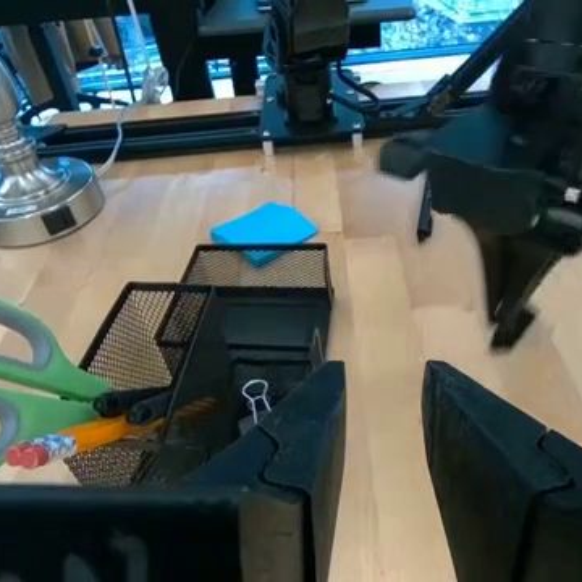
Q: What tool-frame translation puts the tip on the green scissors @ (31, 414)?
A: Should be 12.9 centimetres to the left, 5.8 centimetres down and 8.0 centimetres forward.
